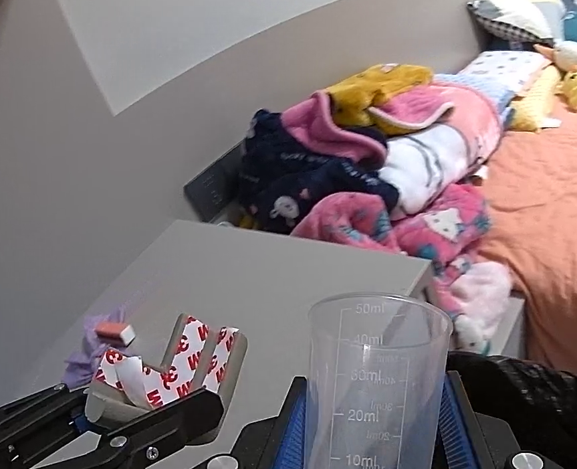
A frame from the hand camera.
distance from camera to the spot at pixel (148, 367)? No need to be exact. Depth: 16 centimeters.
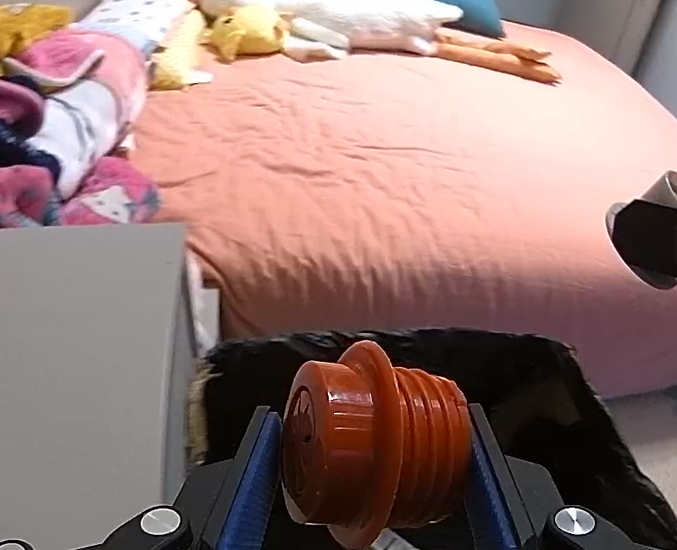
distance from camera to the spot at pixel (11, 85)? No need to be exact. Depth: 43 centimeters.
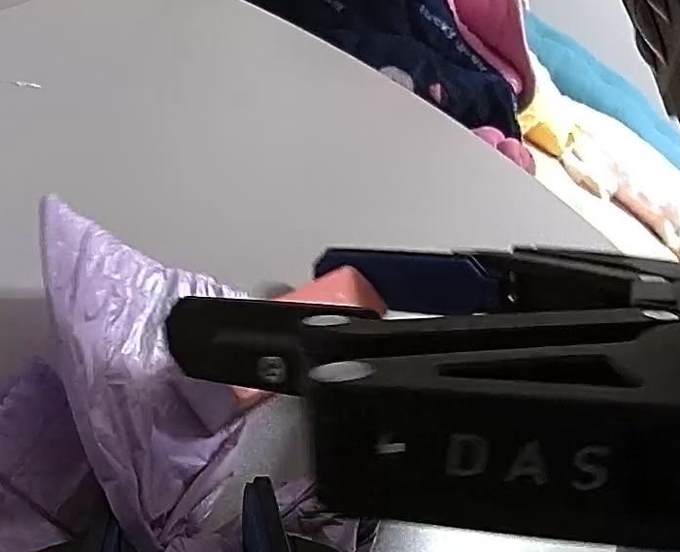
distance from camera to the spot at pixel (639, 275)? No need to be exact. Depth: 13 centimeters.
